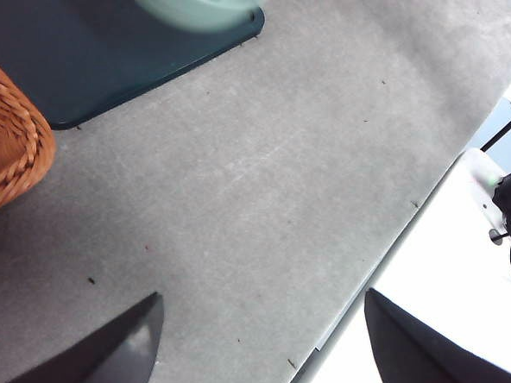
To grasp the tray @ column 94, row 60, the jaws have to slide left.
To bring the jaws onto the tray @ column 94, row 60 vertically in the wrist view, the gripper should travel 2.8 inches up.
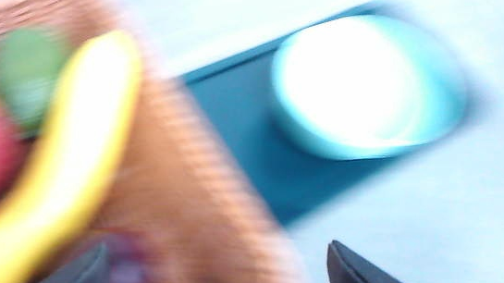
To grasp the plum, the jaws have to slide left.
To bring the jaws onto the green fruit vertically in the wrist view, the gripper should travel 1.0 inches up.
